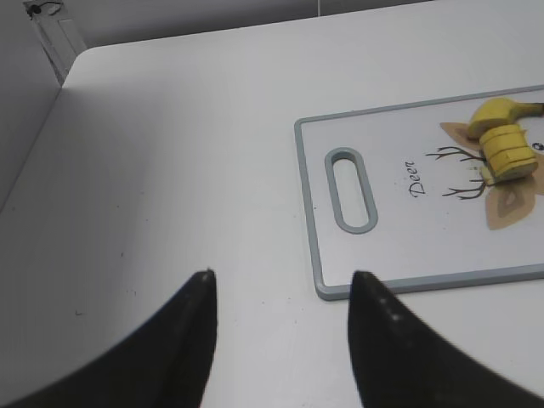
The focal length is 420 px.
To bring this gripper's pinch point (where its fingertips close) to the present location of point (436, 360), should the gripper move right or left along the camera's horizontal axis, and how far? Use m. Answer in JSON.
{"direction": "right", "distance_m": 0.026}

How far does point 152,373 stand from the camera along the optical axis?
0.242 feet

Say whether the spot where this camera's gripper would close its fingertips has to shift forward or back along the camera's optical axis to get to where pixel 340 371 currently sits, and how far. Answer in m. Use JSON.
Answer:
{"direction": "forward", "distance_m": 0.193}

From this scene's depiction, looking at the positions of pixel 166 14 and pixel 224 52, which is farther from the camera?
pixel 166 14

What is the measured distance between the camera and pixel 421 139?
17.52 inches

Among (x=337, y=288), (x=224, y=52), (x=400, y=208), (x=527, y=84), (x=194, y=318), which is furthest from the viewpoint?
(x=224, y=52)

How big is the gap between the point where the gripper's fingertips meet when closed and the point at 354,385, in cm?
22.2

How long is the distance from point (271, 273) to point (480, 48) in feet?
1.35

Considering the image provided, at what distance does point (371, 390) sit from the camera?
0.10m

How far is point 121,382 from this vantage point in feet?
0.22

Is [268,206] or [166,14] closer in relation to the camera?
[268,206]

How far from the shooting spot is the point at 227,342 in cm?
33.5

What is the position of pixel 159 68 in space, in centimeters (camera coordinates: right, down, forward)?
(-16.1, -17.2, 58.4)

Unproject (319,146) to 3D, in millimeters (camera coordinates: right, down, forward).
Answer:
(48, -49, 454)

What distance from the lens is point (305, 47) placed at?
58.4cm

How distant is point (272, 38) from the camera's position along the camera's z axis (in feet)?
1.99

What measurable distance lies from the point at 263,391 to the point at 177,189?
0.723ft

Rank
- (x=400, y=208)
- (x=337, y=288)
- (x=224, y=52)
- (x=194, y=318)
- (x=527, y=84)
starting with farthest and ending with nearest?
1. (x=224, y=52)
2. (x=527, y=84)
3. (x=400, y=208)
4. (x=337, y=288)
5. (x=194, y=318)

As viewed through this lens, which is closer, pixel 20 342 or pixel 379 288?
pixel 379 288

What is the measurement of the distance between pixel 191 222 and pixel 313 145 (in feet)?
0.51

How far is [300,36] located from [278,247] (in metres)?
0.35

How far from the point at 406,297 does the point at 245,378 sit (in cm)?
14.3

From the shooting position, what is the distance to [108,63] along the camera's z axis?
60.4 centimetres

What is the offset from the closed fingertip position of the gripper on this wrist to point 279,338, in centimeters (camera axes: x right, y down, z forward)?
(0.1, 8.4, 21.2)

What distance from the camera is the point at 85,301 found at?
0.37 metres

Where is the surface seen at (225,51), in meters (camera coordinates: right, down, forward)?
(-0.070, -0.200, 0.596)

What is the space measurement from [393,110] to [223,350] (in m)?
0.32
